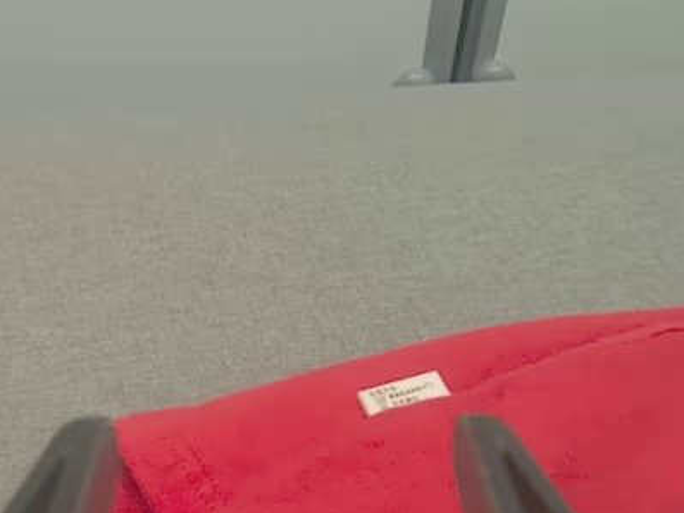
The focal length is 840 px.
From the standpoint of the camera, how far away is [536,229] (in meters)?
0.340

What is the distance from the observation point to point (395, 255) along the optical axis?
0.320 m

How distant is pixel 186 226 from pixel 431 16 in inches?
18.26

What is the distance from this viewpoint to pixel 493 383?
8.94 inches

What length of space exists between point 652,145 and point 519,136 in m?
0.061

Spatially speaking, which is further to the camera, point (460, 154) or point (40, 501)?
point (460, 154)

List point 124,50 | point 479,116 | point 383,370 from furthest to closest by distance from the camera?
point 124,50, point 479,116, point 383,370

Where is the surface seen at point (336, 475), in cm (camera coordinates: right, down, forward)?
(-0.1, 5.5, 20.6)

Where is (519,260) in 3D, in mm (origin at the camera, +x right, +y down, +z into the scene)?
(66, 3, 322)

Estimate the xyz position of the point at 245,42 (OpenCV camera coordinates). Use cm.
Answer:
(-7.8, -17.0, 71.0)

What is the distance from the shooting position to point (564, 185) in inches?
14.53

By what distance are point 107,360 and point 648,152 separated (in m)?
0.264

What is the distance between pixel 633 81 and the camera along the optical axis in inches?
18.61

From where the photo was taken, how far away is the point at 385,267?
314 mm

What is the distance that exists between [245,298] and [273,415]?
3.20 inches

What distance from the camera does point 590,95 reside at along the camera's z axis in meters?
0.454

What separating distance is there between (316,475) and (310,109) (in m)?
0.253

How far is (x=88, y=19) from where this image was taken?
2.203ft

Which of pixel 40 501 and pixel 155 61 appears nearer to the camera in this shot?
pixel 40 501

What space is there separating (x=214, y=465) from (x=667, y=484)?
113mm

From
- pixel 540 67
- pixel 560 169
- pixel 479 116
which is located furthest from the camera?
pixel 540 67

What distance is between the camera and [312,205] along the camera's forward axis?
1.140 ft

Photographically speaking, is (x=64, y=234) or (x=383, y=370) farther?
(x=64, y=234)
